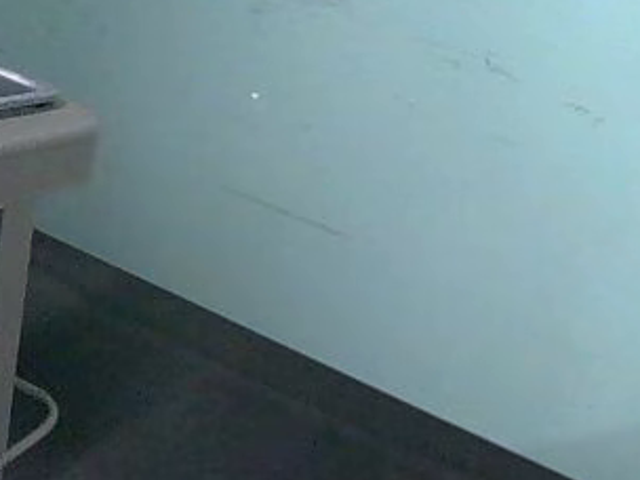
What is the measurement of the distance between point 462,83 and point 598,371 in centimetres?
26.6

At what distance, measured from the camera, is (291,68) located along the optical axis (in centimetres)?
72.0

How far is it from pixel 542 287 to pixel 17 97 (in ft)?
1.860

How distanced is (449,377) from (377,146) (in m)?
0.216

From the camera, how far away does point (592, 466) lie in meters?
0.707

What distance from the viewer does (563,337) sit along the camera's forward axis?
27.06 inches

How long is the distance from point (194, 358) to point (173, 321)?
0.112ft

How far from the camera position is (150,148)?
794 millimetres

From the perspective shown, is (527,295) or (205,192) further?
(205,192)

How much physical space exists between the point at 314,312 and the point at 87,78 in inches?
11.85

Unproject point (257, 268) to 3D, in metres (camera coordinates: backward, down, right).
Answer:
(-0.785, 0.028, -0.057)

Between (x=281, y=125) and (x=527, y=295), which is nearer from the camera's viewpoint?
(x=527, y=295)

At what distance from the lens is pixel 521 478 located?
0.393 meters

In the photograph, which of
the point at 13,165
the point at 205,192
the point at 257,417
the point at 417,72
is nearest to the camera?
the point at 13,165

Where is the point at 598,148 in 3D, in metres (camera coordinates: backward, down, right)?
(-0.637, -0.071, 0.216)

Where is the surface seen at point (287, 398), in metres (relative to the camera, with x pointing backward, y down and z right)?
(-0.405, 0.078, -0.016)

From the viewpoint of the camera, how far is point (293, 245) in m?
0.764

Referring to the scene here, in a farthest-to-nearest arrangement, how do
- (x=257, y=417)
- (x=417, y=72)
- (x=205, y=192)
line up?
(x=205, y=192), (x=417, y=72), (x=257, y=417)

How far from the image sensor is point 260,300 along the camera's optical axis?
795 millimetres

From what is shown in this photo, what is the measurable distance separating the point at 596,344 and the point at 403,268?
17.8cm

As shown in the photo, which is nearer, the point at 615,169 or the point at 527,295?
the point at 615,169

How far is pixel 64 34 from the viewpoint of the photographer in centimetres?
79.6

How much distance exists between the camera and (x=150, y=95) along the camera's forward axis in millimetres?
780
